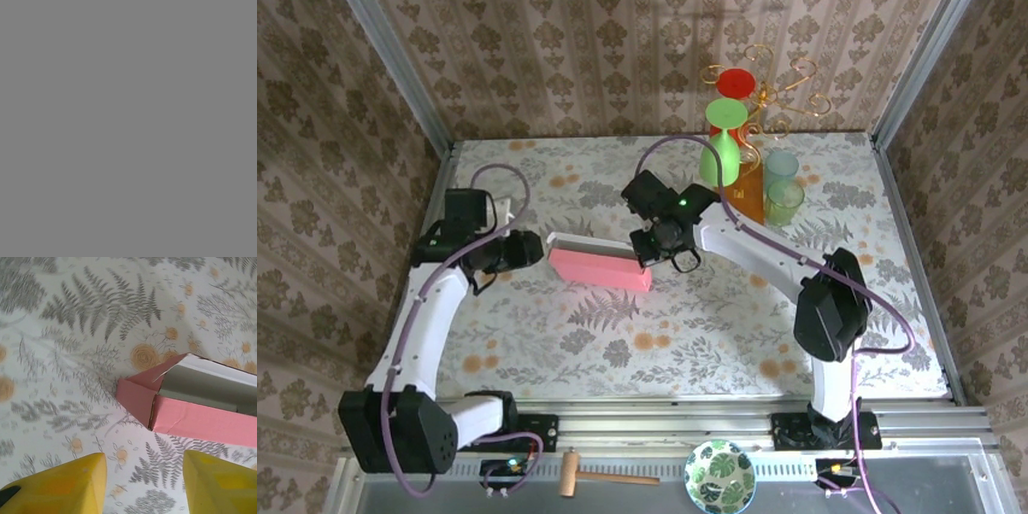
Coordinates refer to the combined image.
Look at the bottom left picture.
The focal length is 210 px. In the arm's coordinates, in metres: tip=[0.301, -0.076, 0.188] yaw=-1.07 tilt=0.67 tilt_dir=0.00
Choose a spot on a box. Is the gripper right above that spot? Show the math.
Box: pixel (225, 423)
Where the gripper would land: (94, 431)
Gap right in the image ≈ 0.081 m
Gap up in the image ≈ 0.011 m
Image right, in the arm's axes = (cos(yaw), sin(yaw)) = (cos(-1.07), sin(-1.07)) = (0.480, -0.877)
Image up, in the arm's axes = (-sin(yaw), cos(yaw)) = (0.877, 0.480)
Move = gap right × image right + gap up × image up = 0.081 × (0.480, -0.877) + 0.011 × (0.877, 0.480) = (0.049, -0.066) m
Goal = tip + move = (0.301, -0.076) + (0.049, -0.066) = (0.350, -0.142) m
Length of the move = √(0.049² + (-0.066)²) = 0.082 m
Lined up (within 0.02 m)? 0.082 ≥ 0.02, so no
